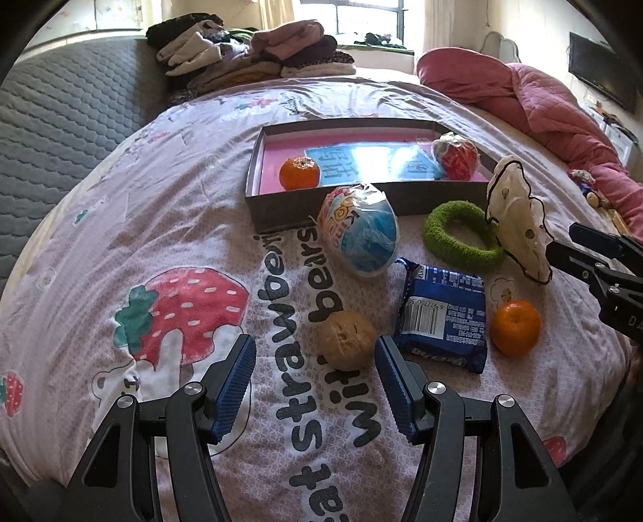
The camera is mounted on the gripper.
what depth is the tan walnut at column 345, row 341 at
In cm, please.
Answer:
about 12.6 centimeters
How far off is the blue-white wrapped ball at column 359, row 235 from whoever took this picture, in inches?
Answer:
about 5.4 inches
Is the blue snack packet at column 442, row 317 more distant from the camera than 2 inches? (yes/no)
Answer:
yes
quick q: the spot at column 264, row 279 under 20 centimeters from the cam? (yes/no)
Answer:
yes
